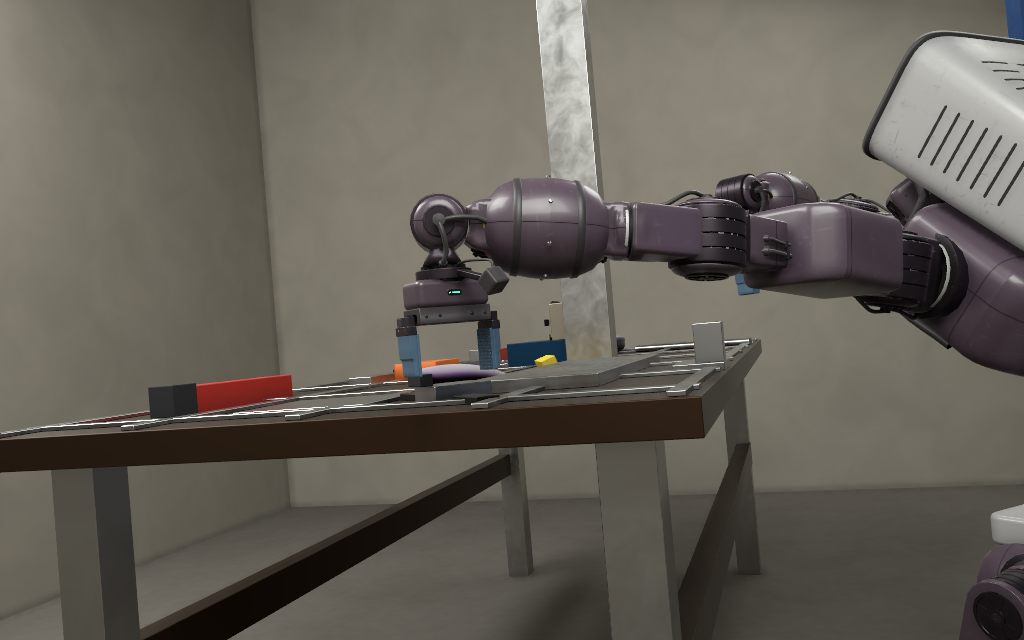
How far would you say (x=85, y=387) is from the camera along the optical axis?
413.1cm

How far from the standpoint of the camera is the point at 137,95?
4.646 metres

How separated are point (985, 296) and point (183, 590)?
3.430 m

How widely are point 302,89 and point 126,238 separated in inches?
65.64

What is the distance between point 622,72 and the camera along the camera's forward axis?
16.646 ft

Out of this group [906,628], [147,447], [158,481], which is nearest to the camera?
[147,447]

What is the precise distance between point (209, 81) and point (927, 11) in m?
3.898

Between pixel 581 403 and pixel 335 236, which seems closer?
pixel 581 403

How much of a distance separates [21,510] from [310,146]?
9.050ft

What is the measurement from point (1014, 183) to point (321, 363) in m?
4.733

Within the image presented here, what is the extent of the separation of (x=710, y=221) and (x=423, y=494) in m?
1.865

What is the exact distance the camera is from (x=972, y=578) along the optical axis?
10.063 feet

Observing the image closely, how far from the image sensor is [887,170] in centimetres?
468.3

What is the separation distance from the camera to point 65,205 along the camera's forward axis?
411.1cm

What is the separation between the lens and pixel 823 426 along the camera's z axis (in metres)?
4.781

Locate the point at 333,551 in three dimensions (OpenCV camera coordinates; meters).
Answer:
(-0.429, 0.556, 2.197)

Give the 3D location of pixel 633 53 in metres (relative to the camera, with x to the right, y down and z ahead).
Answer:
(0.672, -1.474, 5.055)

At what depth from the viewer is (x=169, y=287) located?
475.6cm

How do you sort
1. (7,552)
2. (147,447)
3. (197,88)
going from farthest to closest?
1. (197,88)
2. (7,552)
3. (147,447)

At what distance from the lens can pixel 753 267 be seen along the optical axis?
3.930ft

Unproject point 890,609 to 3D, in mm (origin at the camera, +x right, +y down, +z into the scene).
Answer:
(1170, 895, 2825)

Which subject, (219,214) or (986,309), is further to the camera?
(219,214)

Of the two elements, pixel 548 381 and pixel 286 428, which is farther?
pixel 548 381
